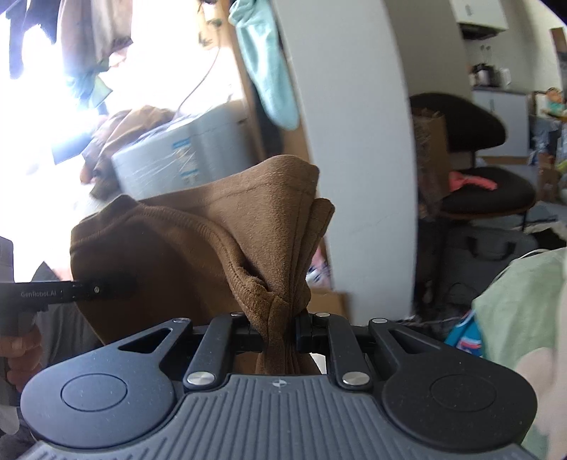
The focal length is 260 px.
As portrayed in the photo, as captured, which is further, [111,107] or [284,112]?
[111,107]

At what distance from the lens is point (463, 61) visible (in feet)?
2.492

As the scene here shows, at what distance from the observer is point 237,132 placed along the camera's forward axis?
36.57 inches

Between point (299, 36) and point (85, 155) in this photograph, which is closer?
point (299, 36)

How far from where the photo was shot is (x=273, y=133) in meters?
0.871

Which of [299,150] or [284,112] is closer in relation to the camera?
[284,112]

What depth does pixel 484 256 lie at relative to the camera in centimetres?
70.0

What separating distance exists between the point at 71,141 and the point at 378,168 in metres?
1.362

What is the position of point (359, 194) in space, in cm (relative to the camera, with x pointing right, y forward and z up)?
(18.8, 61.3, 11.4)

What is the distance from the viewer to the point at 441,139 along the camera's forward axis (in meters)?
0.581

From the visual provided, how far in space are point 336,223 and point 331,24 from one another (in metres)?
0.493

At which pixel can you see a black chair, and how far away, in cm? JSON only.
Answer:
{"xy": [485, 194], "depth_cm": 64.0}

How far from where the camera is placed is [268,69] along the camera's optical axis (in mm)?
642

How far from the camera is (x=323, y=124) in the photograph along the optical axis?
548mm

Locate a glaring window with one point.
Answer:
(43, 117)

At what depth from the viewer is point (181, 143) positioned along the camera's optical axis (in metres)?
0.748

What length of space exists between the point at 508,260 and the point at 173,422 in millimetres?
994

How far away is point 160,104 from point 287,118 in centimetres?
73.1

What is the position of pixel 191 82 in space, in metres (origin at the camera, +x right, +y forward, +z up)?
(-0.385, 0.933, 0.676)
